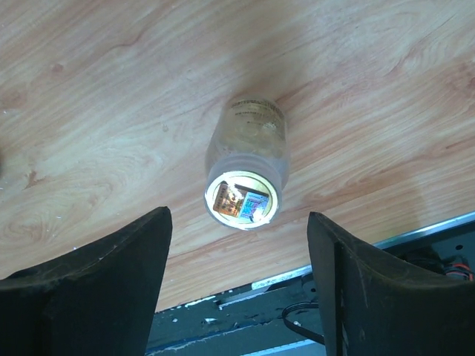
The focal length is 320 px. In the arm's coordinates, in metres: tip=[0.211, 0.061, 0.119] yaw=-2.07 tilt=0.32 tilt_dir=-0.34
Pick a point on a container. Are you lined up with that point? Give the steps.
Container: pixel (248, 148)
Spot straight below the gripper: (240, 198)
Error right in the picture ≈ 0.003 m
Error up in the picture ≈ 0.017 m
Picture right, in the arm's axes = (cos(yaw), sin(yaw)) = (cos(-2.07), sin(-2.07)) = (-0.479, -0.878)
Picture up, in the arm's axes = (-sin(yaw), cos(yaw)) = (0.878, -0.479)
Move = error right * picture right + error up * picture up = 0.003 * (-0.479, -0.878) + 0.017 * (0.878, -0.479) = (0.013, -0.011) m
Target = tip + move = (0.211, 0.061) + (0.013, -0.011) = (0.224, 0.050) m
Length of the move = sqrt(0.013^2 + (-0.011)^2) = 0.017 m
Lined up (within 0.02 m)? 0.017 < 0.02, so yes
